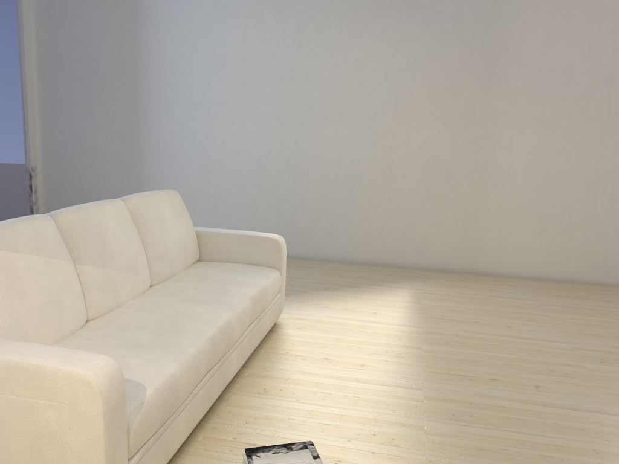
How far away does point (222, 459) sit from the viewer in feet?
6.71

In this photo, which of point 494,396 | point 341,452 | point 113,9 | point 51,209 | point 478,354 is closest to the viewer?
point 341,452

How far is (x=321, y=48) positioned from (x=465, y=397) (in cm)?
347

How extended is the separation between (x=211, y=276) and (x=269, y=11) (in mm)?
2963

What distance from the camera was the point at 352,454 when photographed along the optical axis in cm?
211

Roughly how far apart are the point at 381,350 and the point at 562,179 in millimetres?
2671

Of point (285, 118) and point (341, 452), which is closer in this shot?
point (341, 452)

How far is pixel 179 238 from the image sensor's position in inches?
127

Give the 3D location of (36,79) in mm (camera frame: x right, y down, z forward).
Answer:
(-2830, -1582, 5558)

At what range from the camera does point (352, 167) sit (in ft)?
16.6

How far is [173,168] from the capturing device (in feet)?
17.8

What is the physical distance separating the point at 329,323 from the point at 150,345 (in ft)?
5.32

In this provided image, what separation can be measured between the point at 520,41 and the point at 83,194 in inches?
178

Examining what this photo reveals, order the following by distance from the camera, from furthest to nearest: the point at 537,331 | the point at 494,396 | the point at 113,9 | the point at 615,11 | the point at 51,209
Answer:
the point at 51,209
the point at 113,9
the point at 615,11
the point at 537,331
the point at 494,396

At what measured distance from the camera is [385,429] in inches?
90.6

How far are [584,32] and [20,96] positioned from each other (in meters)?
5.32

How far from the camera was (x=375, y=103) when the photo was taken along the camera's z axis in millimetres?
4929

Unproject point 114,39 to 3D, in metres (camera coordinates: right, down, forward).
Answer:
(-1.93, -1.91, 5.31)

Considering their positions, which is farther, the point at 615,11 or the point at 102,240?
the point at 615,11

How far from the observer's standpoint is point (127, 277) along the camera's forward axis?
2634mm

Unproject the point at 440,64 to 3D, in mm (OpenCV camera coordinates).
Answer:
(1162, -1485, 4761)

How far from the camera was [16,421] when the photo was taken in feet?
5.11

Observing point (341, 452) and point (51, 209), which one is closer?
point (341, 452)
